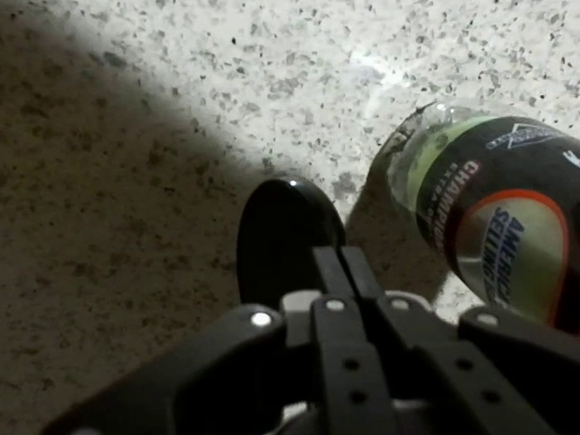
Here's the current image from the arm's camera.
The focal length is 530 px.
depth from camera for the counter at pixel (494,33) Depth: 280 mm.
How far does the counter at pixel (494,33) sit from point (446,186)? Just about 96 mm.
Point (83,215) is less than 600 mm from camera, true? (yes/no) yes
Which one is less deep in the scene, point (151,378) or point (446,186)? I'd say point (151,378).
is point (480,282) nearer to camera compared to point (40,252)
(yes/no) yes
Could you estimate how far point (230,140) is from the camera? Its depth is about 272 mm.
